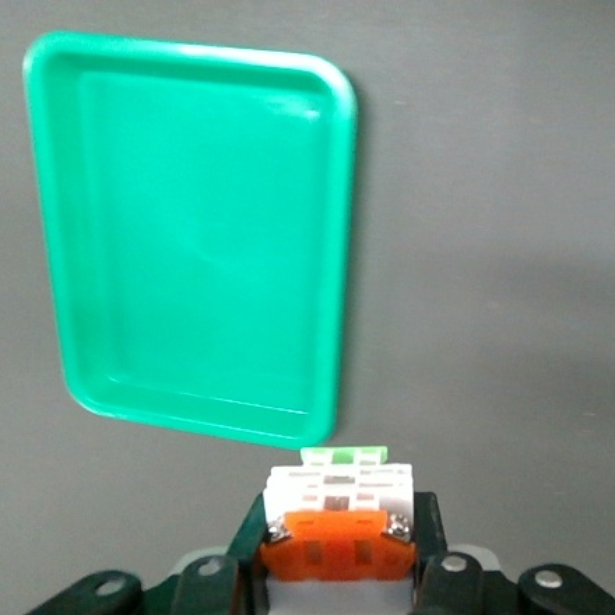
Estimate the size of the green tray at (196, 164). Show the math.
Physical size ≈ 33.2 cm
Edge pixels: (167, 427), (193, 45)
Size in pixels = √((193 − 167)² + (427 − 45)²) = 383 px
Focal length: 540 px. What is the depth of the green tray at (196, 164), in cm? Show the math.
Depth = focal length × physical size / size in pixels = 540 × 33.2 / 383 = 46.8 cm
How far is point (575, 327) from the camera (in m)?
0.451
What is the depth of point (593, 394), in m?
0.469
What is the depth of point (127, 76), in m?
0.436
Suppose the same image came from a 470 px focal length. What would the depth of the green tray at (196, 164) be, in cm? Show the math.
Depth = focal length × physical size / size in pixels = 470 × 33.2 / 383 = 40.7 cm
